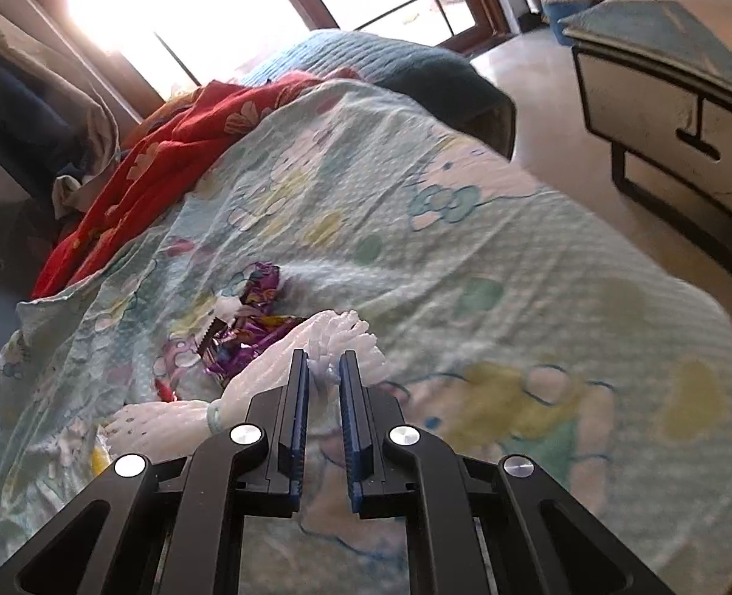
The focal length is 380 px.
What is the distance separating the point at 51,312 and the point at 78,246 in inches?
6.54

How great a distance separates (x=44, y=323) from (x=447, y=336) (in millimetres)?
552

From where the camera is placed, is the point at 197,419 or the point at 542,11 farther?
the point at 542,11

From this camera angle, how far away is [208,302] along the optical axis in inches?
10.74

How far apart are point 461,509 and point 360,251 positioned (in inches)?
7.25

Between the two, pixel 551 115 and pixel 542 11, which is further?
pixel 542 11

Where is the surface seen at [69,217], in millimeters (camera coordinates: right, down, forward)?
(-1004, -258, 956)

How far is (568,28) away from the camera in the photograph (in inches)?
20.36

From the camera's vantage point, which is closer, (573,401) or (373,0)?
(573,401)

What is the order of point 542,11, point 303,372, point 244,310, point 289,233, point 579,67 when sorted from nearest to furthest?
1. point 303,372
2. point 244,310
3. point 289,233
4. point 579,67
5. point 542,11

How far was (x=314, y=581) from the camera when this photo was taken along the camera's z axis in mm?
123

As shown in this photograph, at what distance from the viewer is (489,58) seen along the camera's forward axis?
1.45m

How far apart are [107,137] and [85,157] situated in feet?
0.34

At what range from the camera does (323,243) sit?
24.8cm

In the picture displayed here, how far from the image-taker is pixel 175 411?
135 millimetres

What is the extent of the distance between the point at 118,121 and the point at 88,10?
55.2 cm

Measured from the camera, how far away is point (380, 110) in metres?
0.31

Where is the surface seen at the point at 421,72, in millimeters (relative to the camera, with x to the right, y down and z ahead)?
(111, -405, 586)

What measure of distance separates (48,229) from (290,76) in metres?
1.39

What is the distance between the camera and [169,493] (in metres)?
0.06

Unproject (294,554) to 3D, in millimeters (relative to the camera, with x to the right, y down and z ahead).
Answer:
(-28, 115, 135)

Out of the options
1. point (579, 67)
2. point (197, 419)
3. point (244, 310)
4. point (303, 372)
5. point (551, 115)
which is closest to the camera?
point (303, 372)

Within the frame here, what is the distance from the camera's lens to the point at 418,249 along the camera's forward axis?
8.09 inches
